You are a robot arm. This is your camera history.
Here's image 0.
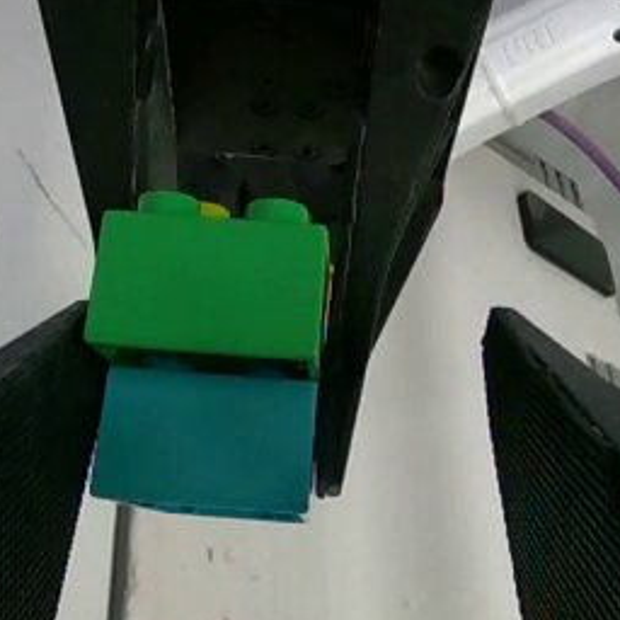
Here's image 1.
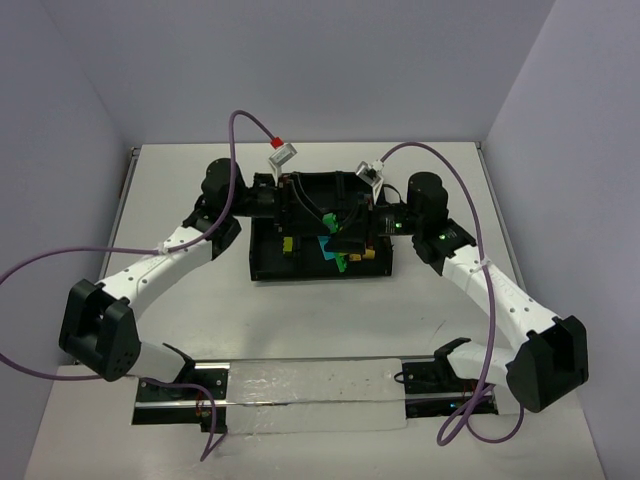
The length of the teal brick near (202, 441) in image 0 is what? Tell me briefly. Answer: Lengthwise, the teal brick near (202, 441) in image 0 comes in at around 2.9 cm.
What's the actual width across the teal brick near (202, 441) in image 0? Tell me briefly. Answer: For the teal brick near (202, 441) in image 0, the width is 1.9 cm.
